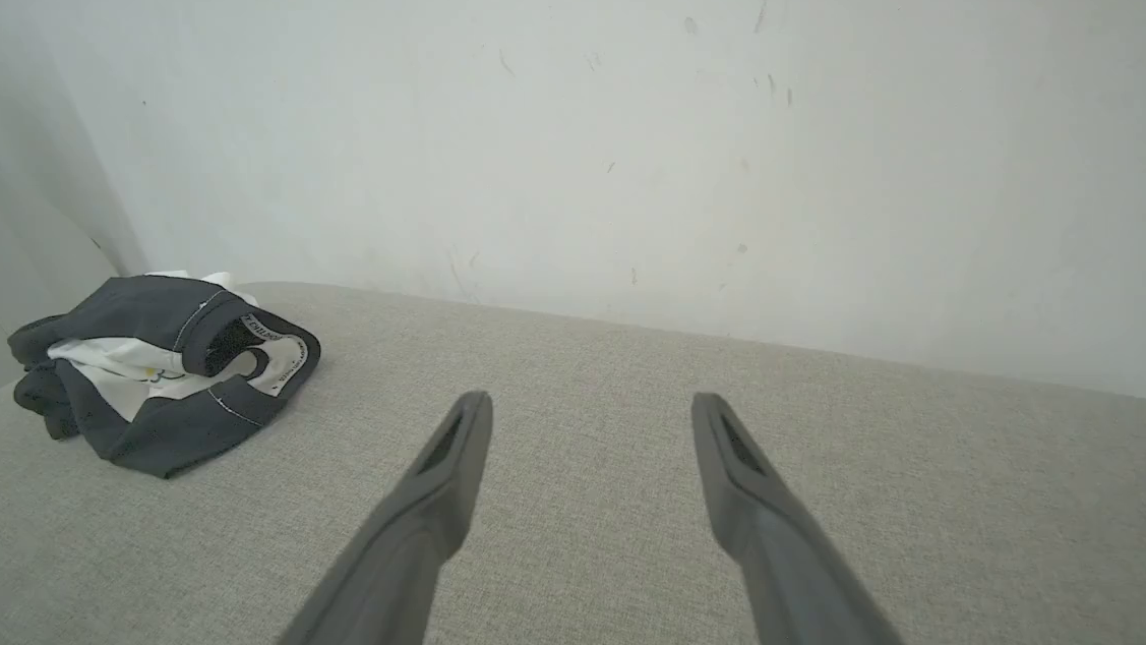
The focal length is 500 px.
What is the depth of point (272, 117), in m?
0.65
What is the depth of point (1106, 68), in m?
0.36
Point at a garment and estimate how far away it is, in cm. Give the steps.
Pixel: (170, 367)
Opposite edges: (47, 431), (265, 311)
Size in pixels = √((265 − 47)² + (431 − 311)²) = 249 px
Real size ≈ 17.2 cm
Distance = focal length × real size / size in pixels = 500 × 17.2 / 249 = 34.5 cm
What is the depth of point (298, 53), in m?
0.59
